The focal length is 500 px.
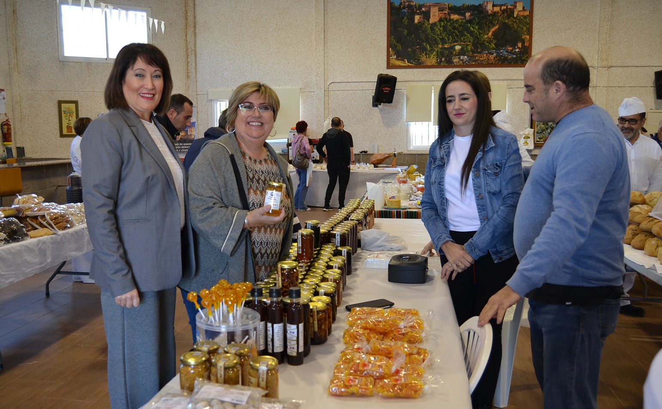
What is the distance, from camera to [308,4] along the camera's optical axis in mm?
12023

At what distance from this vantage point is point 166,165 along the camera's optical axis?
74.2 inches

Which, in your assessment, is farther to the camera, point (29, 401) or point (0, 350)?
point (0, 350)

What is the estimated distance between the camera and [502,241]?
2.16 meters

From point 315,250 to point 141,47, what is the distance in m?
1.10

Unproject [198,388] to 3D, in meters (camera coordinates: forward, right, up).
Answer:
(1.09, -0.29, -0.40)

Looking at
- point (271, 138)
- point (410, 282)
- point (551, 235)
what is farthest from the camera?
point (271, 138)

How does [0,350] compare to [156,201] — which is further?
[0,350]

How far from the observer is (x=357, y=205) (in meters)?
3.48

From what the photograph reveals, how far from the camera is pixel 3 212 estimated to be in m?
3.21

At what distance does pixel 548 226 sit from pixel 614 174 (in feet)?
0.89

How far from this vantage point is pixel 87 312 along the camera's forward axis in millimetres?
4215

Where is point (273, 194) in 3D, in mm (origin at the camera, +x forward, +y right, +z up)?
(1818, -210, 36)

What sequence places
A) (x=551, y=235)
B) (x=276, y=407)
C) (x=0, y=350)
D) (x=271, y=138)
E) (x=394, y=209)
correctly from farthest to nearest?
(x=271, y=138), (x=394, y=209), (x=0, y=350), (x=551, y=235), (x=276, y=407)

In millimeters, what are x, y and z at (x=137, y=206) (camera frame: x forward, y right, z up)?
(1802, -699, -6)

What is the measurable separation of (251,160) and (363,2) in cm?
1083

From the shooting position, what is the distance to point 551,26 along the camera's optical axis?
11.4 meters

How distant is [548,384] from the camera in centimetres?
168

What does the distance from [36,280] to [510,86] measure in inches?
408

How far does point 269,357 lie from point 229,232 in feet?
2.82

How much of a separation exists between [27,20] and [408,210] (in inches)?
430

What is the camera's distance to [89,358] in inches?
131
